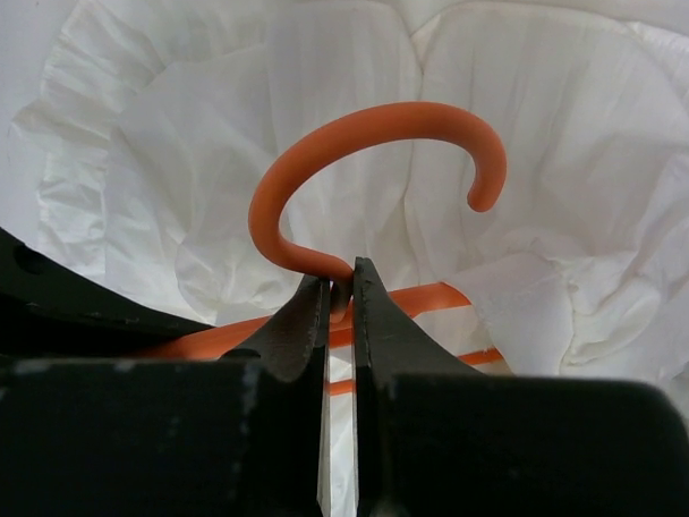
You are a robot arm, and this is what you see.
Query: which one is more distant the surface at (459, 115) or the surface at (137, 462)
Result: The surface at (459, 115).
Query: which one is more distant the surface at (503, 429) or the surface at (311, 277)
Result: The surface at (311, 277).
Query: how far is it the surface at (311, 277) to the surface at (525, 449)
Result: 10.7 cm.
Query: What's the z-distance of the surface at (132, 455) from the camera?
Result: 3.5 cm.
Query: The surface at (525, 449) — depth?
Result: 3.5 cm.
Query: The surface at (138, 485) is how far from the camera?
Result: 3.4 cm.
